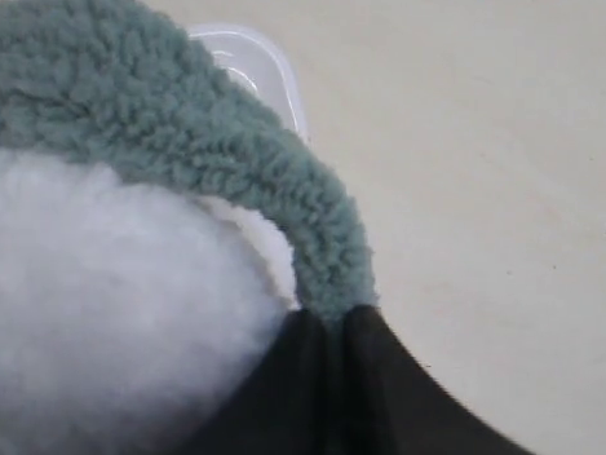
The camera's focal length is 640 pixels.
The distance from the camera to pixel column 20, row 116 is 10 centimetres.
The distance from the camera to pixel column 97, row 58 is 10 centimetres.
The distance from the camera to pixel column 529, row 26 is 38 centimetres.
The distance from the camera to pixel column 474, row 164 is 35 centimetres.
